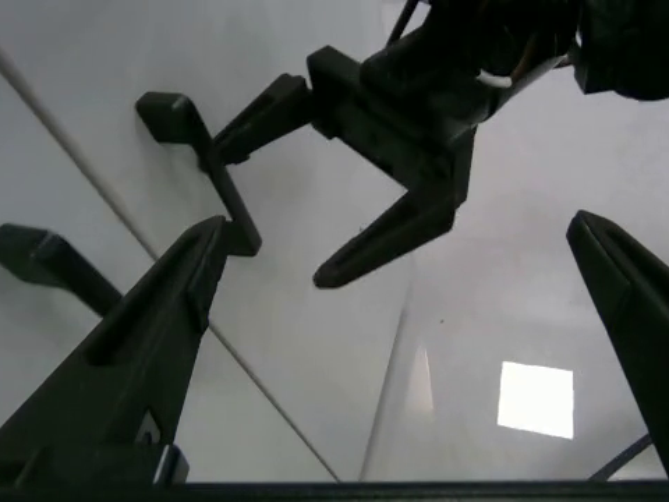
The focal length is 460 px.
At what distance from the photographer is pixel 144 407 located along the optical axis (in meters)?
0.08

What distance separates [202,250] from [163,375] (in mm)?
33

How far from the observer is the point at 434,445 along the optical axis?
2.315 feet

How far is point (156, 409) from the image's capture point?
0.283 ft

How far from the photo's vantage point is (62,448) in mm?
68

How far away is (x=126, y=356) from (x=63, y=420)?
0.049 feet

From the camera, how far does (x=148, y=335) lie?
8.8 centimetres

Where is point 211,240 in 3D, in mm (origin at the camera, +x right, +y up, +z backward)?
(-31, 2, -118)

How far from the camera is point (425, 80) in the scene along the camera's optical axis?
215 mm

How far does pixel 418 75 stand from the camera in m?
0.22

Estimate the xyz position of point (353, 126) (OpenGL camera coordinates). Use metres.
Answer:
(0.011, 0.067, -0.250)

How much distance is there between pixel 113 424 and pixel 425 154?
186 mm

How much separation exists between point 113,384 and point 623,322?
103 mm

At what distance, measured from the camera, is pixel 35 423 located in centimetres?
7.3

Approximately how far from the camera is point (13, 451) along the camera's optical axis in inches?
2.73

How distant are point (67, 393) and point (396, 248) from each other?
0.16 meters

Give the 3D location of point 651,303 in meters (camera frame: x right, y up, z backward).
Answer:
(0.064, -0.011, -0.088)
